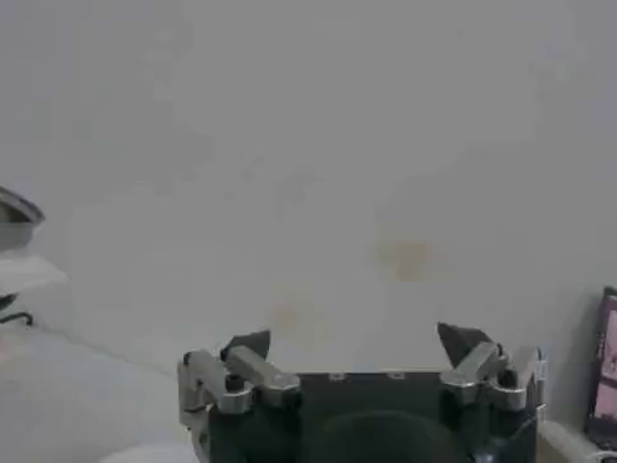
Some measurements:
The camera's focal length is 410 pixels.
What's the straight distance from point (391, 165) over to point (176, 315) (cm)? Approximately 42.6 cm
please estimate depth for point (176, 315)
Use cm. Approximately 67.4 cm
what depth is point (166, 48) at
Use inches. Approximately 26.1 in
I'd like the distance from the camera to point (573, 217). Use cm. Approximately 68.6 cm
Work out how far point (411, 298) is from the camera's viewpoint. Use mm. Approximately 687 mm
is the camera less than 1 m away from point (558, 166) Yep
